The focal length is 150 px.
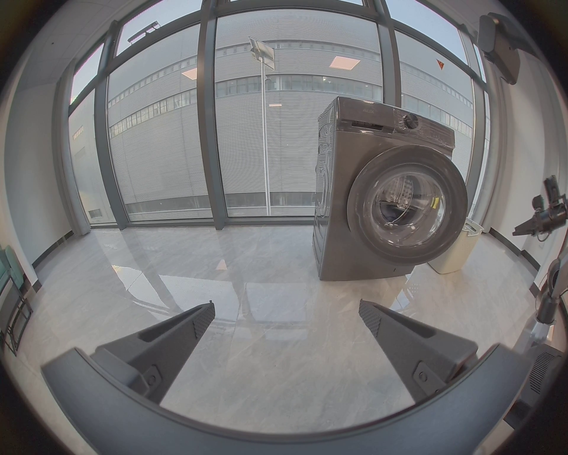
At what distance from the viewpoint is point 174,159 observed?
3.745 feet

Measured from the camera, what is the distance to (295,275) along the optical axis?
84.8cm

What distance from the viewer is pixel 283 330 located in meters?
0.560

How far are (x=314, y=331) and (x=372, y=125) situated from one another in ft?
2.647

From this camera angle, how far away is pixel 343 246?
2.185 feet

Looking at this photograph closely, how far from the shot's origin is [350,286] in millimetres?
757

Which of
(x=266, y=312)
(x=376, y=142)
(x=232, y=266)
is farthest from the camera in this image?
(x=232, y=266)

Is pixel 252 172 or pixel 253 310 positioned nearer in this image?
pixel 253 310

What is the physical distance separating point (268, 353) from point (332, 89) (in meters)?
1.659

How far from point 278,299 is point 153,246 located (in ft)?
3.892

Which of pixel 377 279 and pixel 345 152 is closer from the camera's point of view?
pixel 345 152

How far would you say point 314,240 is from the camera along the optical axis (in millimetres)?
963

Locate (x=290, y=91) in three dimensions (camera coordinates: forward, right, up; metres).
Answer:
(0.927, 0.051, 1.023)

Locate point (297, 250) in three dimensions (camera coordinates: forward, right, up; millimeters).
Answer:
(1058, 97, -161)

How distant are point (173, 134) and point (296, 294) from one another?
156.7 centimetres

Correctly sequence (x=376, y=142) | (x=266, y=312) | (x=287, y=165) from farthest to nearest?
1. (x=287, y=165)
2. (x=266, y=312)
3. (x=376, y=142)

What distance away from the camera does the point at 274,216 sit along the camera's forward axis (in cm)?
142.9

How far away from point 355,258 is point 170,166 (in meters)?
1.651

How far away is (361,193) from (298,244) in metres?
0.664

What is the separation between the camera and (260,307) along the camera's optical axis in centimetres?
66.6

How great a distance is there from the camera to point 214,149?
109.5cm

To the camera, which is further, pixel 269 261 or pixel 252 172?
pixel 252 172

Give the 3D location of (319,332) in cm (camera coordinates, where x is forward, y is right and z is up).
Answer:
(54.7, 14.8, -43.2)
